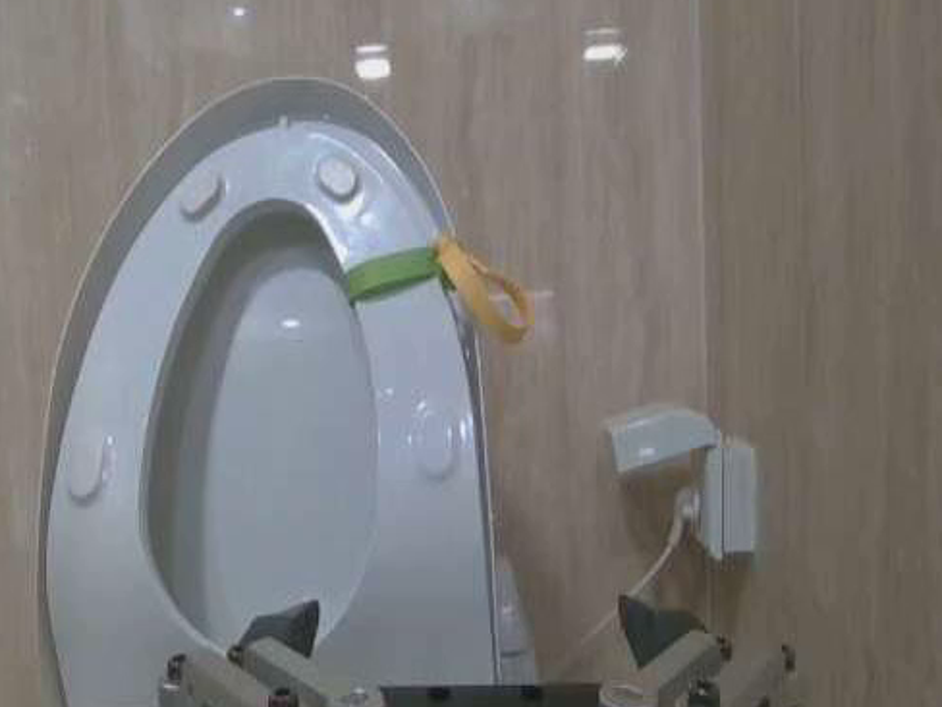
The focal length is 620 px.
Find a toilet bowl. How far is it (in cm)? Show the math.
Pixel: (263, 447)
Endpoints: (43, 497), (483, 452)
Apparent span = sqrt((483 - 43)**2 + (497 - 452)**2) = 442 px
Physical span ~ 39.2 cm
Depth = focal length * physical span / apparent span = 620 * 39.2 / 442 = 55.0 cm
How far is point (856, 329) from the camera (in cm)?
49.0
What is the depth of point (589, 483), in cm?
85.5
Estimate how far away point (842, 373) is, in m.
0.513
